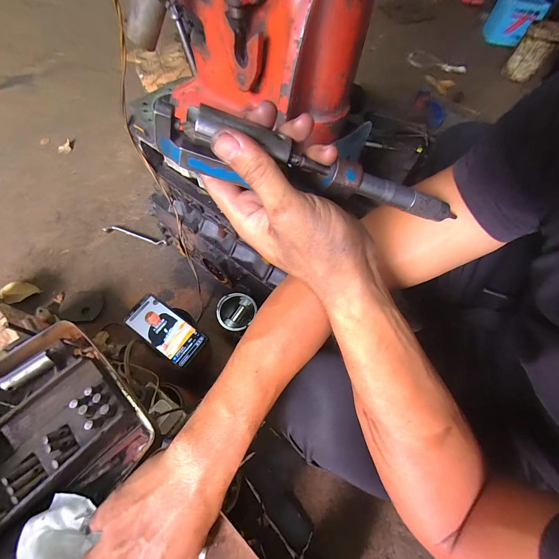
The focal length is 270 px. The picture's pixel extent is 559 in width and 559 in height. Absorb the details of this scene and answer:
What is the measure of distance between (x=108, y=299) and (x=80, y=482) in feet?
1.926

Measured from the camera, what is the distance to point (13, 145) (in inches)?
44.06

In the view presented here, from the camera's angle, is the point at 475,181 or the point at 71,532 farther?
the point at 71,532

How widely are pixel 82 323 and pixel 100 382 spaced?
50.5cm

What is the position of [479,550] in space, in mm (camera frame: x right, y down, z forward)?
(133, 180, 177)

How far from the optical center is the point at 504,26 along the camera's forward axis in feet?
4.581

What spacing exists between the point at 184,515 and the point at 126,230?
86.8 centimetres

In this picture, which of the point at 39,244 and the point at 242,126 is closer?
the point at 242,126

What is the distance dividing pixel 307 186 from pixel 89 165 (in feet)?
4.034

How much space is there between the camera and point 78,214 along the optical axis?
91.6 centimetres

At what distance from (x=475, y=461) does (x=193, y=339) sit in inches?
17.64

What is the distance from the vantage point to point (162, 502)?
21.1 cm

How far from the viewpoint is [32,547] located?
24.4 centimetres

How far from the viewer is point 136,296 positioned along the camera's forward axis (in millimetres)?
782

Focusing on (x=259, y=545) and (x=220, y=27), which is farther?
(x=259, y=545)

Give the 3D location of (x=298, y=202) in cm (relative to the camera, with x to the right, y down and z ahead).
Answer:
(1.0, -4.2, 14.6)

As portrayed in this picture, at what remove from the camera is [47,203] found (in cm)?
93.6

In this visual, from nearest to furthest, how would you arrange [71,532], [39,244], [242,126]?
[242,126]
[71,532]
[39,244]

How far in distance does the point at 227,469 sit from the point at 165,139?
9.82 inches

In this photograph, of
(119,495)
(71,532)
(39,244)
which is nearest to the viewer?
(119,495)

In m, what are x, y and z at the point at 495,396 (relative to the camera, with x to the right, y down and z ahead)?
(0.246, 0.133, 0.303)

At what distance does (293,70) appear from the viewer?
287 millimetres

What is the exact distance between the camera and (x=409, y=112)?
917mm
